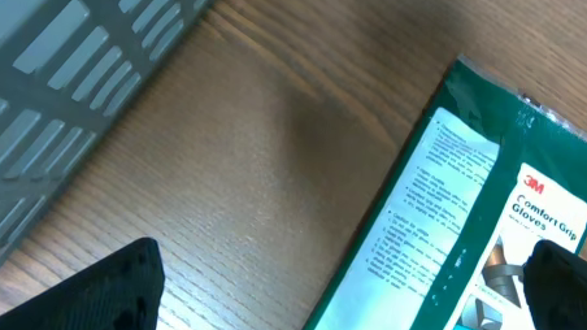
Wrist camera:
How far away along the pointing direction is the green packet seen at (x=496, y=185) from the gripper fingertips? 15.9 centimetres along the approach axis.
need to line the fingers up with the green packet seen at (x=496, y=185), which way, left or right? Hmm, right.
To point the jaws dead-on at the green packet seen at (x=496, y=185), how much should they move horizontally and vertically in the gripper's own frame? Move 10.4 centimetres right and 9.3 centimetres down.
